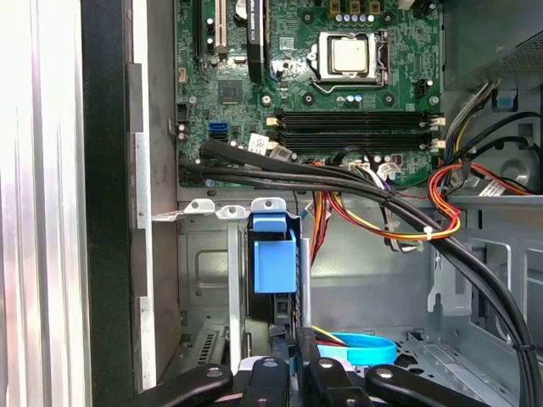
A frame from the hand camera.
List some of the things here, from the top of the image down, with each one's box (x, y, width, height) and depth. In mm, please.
- green motherboard: [176, 0, 264, 184]; 305 mm
- black RAM slot: [193, 0, 10, 66]; 301 mm
- black RAM slot: [276, 109, 163, 22]; 301 mm
- black RAM slot: [281, 132, 150, 21]; 302 mm
- black cable bundle: [180, 140, 363, 267]; 237 mm
- red and yellow wire: [311, 161, 17, 103]; 256 mm
- red and yellow wire: [322, 164, 208, 78]; 258 mm
- blue plastic latch: [253, 214, 34, 18]; 160 mm
- blue plastic latch: [254, 230, 43, 63]; 163 mm

